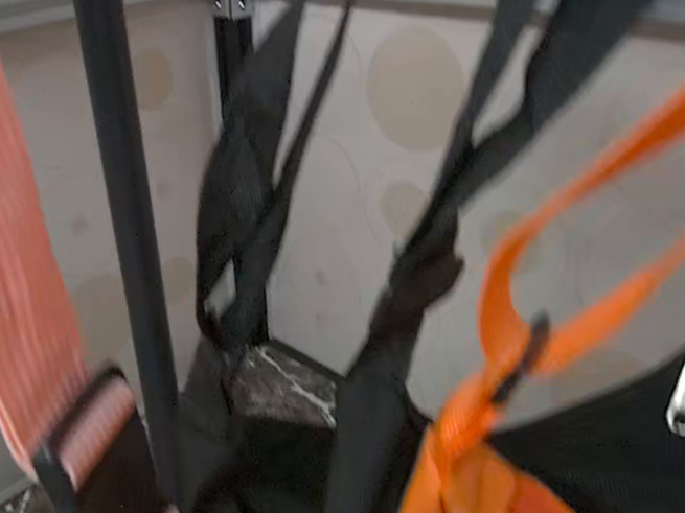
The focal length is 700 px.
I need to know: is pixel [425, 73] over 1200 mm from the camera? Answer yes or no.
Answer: No.
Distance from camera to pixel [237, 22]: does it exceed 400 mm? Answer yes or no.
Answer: Yes.
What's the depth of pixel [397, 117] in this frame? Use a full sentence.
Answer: From the viewpoint of this photo, pixel [397, 117] is 695 mm away.
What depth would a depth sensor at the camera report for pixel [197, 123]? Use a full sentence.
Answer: The camera is separated from pixel [197, 123] by 788 mm.
